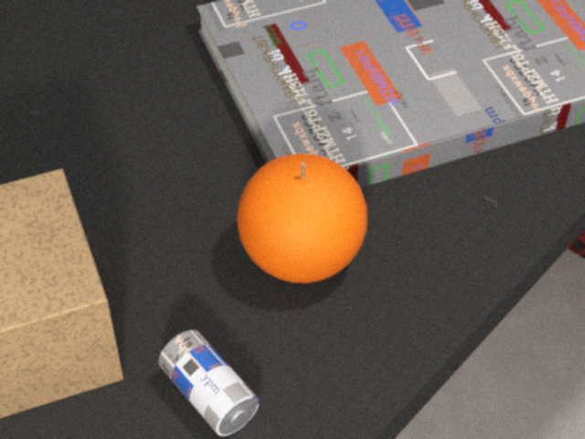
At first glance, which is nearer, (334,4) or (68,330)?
(68,330)

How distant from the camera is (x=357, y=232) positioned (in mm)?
578

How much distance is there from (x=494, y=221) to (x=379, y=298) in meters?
0.088

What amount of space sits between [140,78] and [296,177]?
18.9 cm

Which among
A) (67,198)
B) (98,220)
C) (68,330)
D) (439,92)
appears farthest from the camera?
(439,92)

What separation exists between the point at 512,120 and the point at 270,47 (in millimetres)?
160

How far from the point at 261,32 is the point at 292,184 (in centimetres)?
17.8

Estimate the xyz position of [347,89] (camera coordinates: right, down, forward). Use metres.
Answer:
(0.034, -0.080, 0.678)

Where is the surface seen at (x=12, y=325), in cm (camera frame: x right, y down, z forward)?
(-12.8, 4.8, 50.4)

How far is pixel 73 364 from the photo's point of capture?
54.1 cm

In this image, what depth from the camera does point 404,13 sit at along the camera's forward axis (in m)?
0.726

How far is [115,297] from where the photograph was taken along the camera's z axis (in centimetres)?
60.0

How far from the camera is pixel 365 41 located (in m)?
0.707

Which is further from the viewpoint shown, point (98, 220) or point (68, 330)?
point (98, 220)

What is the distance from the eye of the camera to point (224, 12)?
2.379ft

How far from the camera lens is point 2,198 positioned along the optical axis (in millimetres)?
554

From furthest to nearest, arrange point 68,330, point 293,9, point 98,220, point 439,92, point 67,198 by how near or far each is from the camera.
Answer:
point 293,9, point 439,92, point 98,220, point 67,198, point 68,330

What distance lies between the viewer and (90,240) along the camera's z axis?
0.626 m

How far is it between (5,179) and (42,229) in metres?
0.128

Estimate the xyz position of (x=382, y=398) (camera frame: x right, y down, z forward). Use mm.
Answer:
(46, 91, 561)

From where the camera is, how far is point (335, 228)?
0.565 metres

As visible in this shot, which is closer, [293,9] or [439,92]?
[439,92]

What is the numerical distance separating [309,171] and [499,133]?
151 millimetres
